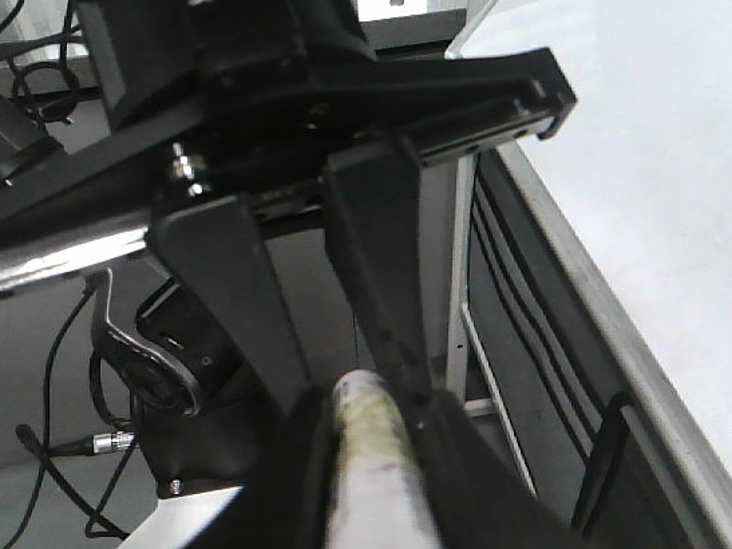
> How far does the spot at <248, 410> lie from the point of view of this shot, in mm?
421mm.
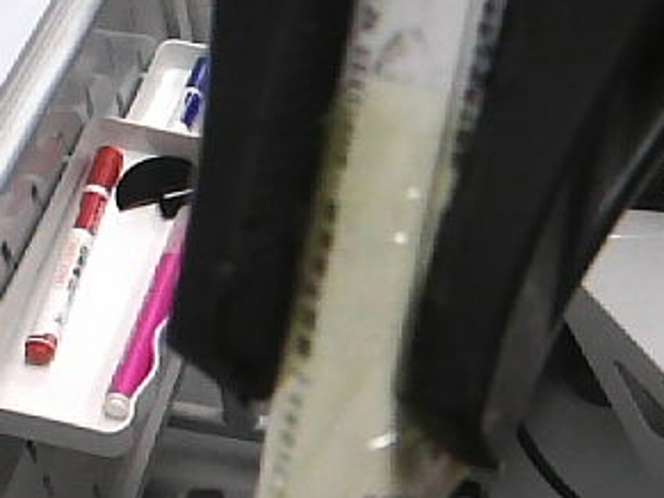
> How far does the spot at <656, 30> lie from the point of view of this shot, in mm?
90mm.
